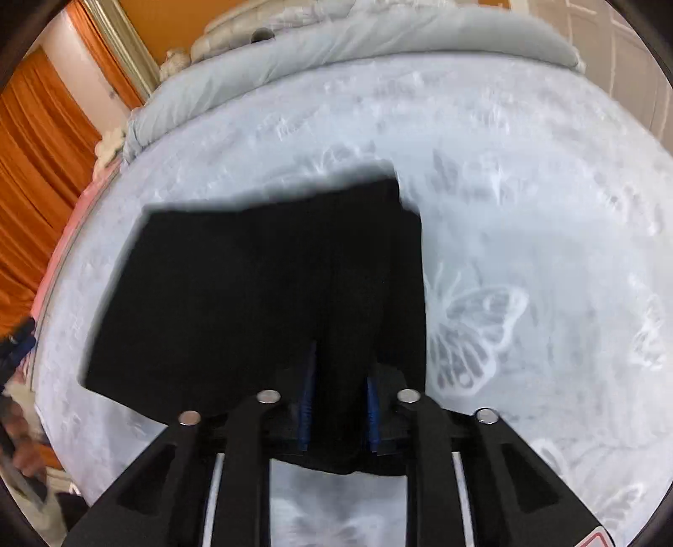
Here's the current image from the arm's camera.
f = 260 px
Along the camera's viewing axis, the butterfly-print bedspread near (547, 211) is 15.4 centimetres out.
From where the picture was taken, the surface at (366, 132) is about 26.9 centimetres away.
Straight-line distance, the surface at (366, 132) to the butterfly-print bedspread near (547, 211): 21.3 centimetres.
Seen from the camera, the surface at (480, 86) lies at a depth of 28.2 centimetres.
In this image, the depth of the surface at (478, 232) is roughly 16.5 centimetres.
In this image, the depth of the surface at (397, 484) is roughly 10.5 centimetres.
